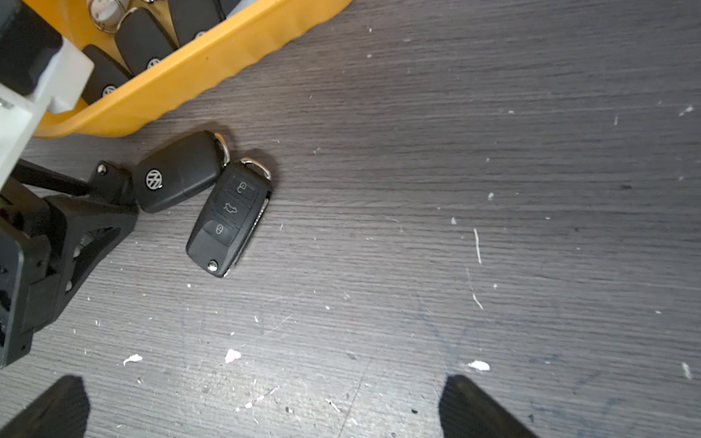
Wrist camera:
For the storage box at [277, 19] and the wood-grain tabletop at [503, 137], which is farther from the camera?
=> the wood-grain tabletop
What distance is there between the wood-grain tabletop at [503, 137] and point [616, 168]?
=> 5 cm
What's the z-distance of the car key at [179, 178] from the camera?
=> 21 cm
How far is the storage box at [277, 19] located from the car key at [179, 178]?
=> 11 cm
which of point [21, 141] and point [145, 418] does the camera see from farther away
=> point [145, 418]
Let me check the distance from point [21, 141] to point [452, 197].
=> 20 cm
How far away from the viewer does point [456, 88] sit?
=> 21 cm
What distance separates point [145, 418] from point [62, 427]?
=> 20 cm
